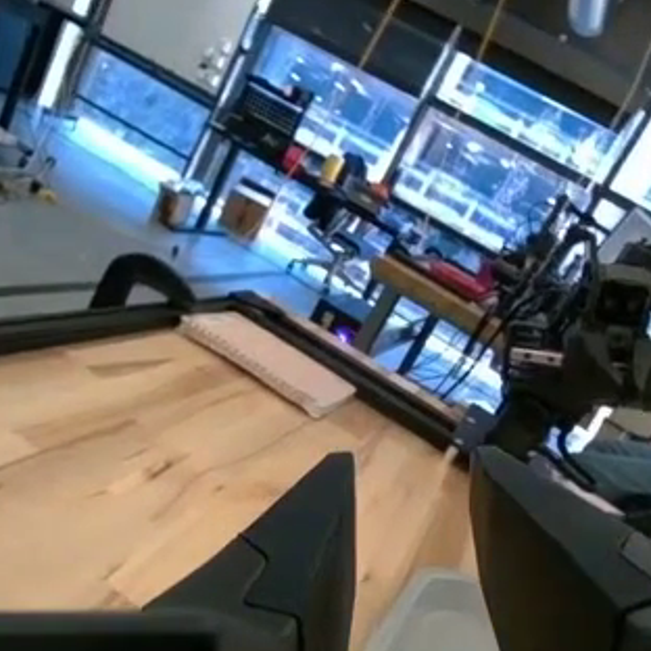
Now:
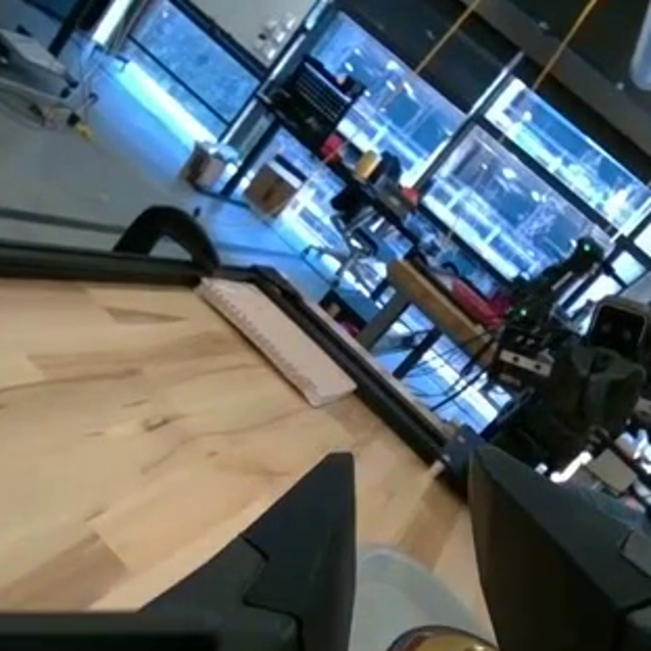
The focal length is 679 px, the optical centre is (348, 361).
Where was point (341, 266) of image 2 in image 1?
[327, 273]
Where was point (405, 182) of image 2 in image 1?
[373, 178]
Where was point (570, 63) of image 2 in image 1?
[509, 26]
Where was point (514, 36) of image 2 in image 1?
[448, 12]
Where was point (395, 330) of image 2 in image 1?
[392, 324]
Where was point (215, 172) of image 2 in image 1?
[185, 207]
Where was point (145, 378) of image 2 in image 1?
[139, 427]
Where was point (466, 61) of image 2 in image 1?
[407, 46]
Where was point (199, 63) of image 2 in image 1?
[148, 105]
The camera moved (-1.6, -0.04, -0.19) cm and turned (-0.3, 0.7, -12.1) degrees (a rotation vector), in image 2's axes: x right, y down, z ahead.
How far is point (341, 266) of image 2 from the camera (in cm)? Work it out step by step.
Match in image 1: (327, 273)
Lens distortion: small
With the camera's turn undone = (327, 273) rotated by (0.3, -0.7, 12.1) degrees = (338, 266)
Shift in x = 338 - 341 = -3 px, too small to triangulate
Depth by eye ≈ 489.4 cm
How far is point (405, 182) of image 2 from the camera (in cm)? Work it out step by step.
Match in image 1: (373, 178)
Lens distortion: small
With the camera's turn undone = (373, 178) rotated by (0.3, -0.7, 12.1) degrees = (403, 183)
Shift in x = 403 - 405 = -2 px, too small to triangulate
Depth by eye ≈ 473.7 cm
